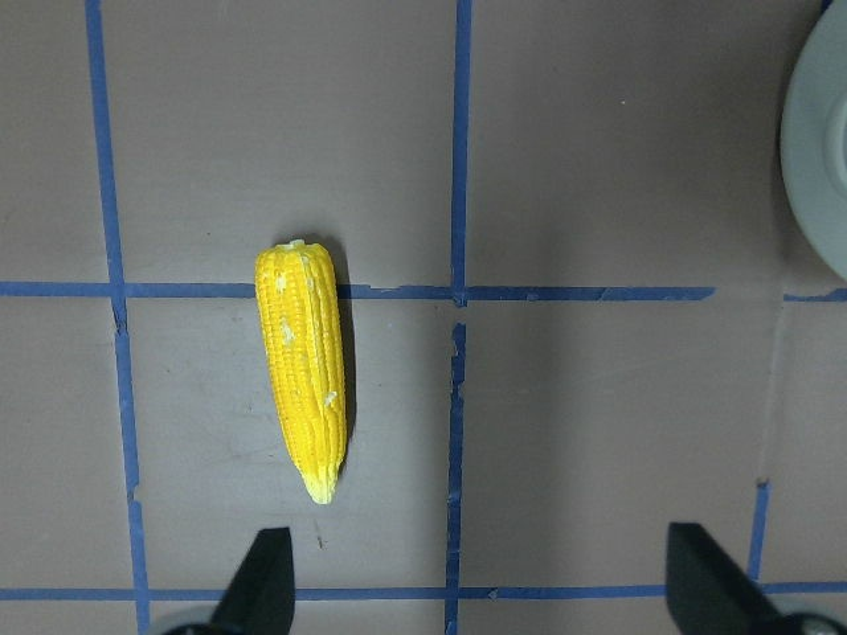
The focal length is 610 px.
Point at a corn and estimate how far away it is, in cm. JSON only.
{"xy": [295, 278], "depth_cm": 38.0}
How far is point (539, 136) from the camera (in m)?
0.42
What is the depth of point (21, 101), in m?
0.40
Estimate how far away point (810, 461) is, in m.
0.47
